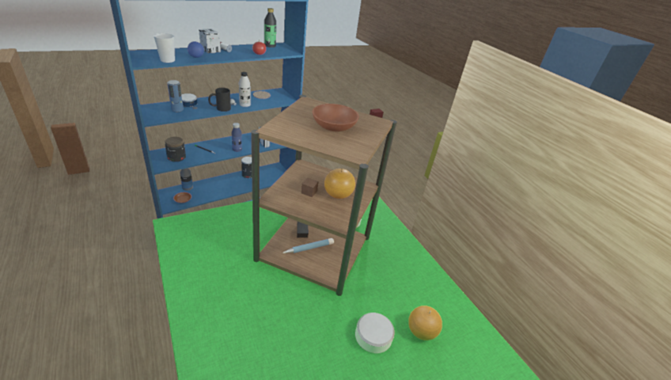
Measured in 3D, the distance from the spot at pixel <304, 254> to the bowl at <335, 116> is 39cm.
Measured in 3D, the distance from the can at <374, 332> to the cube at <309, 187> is 36cm.
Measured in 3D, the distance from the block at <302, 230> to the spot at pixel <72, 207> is 184cm.
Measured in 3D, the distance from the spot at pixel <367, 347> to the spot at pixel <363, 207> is 32cm.
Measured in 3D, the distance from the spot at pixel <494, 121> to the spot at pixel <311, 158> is 187cm.
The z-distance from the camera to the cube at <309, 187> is 91cm.
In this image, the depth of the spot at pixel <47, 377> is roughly 145cm.
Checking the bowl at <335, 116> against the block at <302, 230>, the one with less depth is the bowl.
